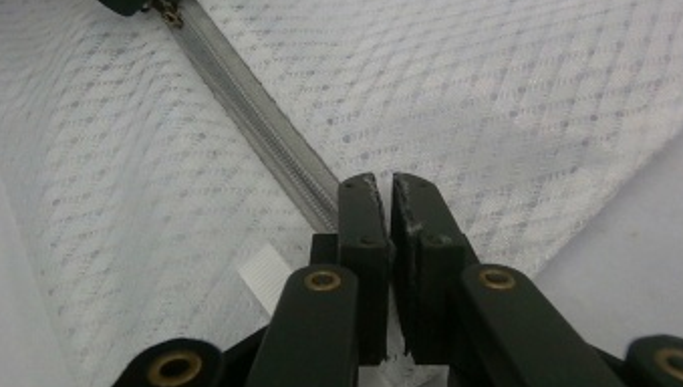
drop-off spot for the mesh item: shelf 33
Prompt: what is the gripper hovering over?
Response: the gripper is over a white mesh fabric item.

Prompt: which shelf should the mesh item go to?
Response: shelf 33

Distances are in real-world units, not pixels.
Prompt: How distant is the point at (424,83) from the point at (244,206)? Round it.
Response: 6 cm.

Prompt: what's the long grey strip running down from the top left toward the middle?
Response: a zipper

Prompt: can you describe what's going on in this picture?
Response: a dark gripper with two fingers and brass-coloured rings at its joints is pointed at a piece of white mesh fabric. the fabric has a grey zipper and a small white tag, and it's lying on a plain pale surface.

